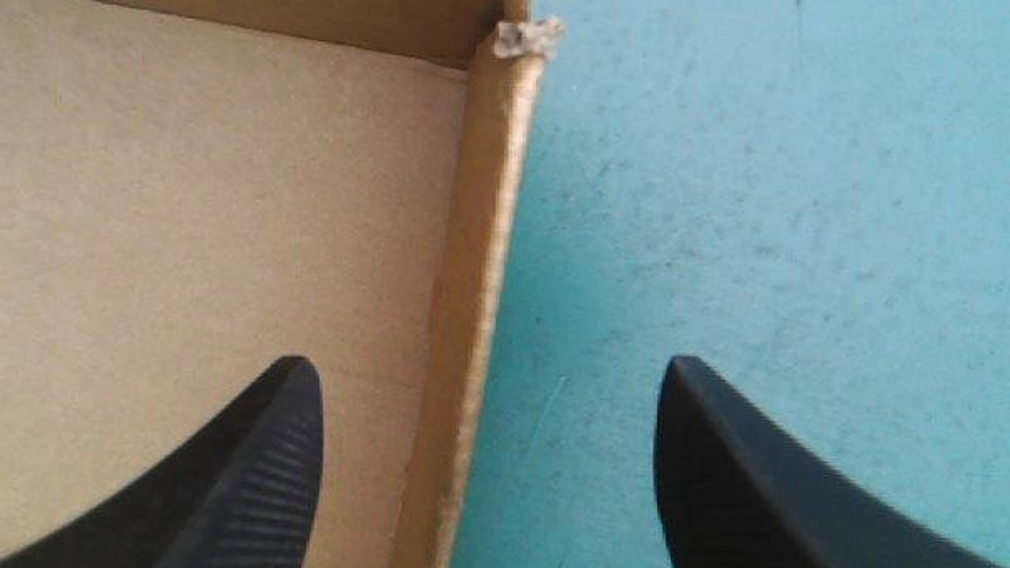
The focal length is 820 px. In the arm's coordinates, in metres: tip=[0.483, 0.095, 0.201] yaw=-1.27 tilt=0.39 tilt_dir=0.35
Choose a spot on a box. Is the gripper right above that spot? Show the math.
Box: pixel (238, 117)
Going straight down, the gripper lands at: (486, 322)
Error right in the picture ≈ -0.072 m
Error up in the picture ≈ 0.057 m
Picture right, in the arm's axes = (cos(yaw), sin(yaw)) = (cos(-1.27), sin(-1.27)) = (0.296, -0.955)
Picture up, in the arm's axes = (-sin(yaw), cos(yaw)) = (0.955, 0.296)
Move = error right × picture right + error up × picture up = -0.072 × (0.296, -0.955) + 0.057 × (0.955, 0.296) = (0.033, 0.086) m
New position = tip + move = (0.483, 0.095) + (0.033, 0.086) = (0.516, 0.181) m
Length of the move = √(0.033² + 0.086²) = 0.092 m
Lined up (within 0.02 m)? 0.092 ≥ 0.02, so no
